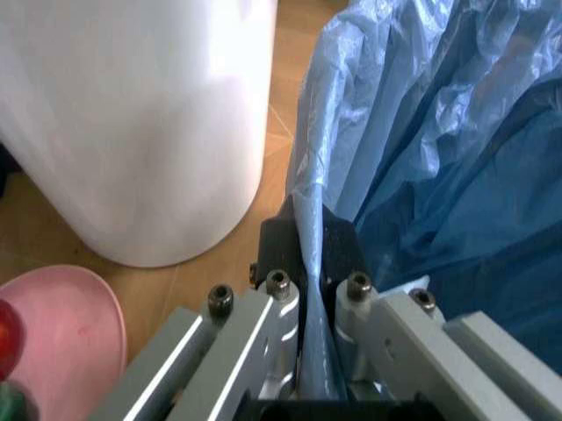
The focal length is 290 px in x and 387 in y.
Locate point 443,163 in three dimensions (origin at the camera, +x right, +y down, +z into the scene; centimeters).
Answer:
(11.9, -2.6, 20.4)

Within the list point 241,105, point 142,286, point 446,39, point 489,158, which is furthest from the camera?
point 142,286

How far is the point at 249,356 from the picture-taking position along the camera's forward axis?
7.0 cm

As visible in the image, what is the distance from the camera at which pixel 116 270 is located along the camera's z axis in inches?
15.99

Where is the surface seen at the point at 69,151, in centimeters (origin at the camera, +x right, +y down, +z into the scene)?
(-19.2, -4.2, 25.9)

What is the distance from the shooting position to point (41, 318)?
0.359 metres

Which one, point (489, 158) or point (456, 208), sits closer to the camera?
point (489, 158)

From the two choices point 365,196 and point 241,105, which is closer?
point 365,196

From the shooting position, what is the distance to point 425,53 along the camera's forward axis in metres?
0.159

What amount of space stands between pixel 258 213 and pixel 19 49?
1.069 feet

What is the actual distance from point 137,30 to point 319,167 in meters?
0.165

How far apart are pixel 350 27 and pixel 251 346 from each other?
0.112m

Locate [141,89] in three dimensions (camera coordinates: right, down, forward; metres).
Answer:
(-0.109, -0.073, 0.226)

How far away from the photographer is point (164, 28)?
203 mm

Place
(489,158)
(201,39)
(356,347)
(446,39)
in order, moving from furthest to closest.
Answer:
(201,39) > (489,158) > (446,39) > (356,347)

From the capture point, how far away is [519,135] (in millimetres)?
185

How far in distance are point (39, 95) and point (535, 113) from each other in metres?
0.350

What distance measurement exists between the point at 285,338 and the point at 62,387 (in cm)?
37.5

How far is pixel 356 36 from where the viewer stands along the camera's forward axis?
0.129 m

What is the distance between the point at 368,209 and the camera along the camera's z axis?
23.2 centimetres

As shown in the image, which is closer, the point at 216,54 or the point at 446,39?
the point at 446,39

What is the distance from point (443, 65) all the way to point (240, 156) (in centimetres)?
23.3

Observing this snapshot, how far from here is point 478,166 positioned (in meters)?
0.203
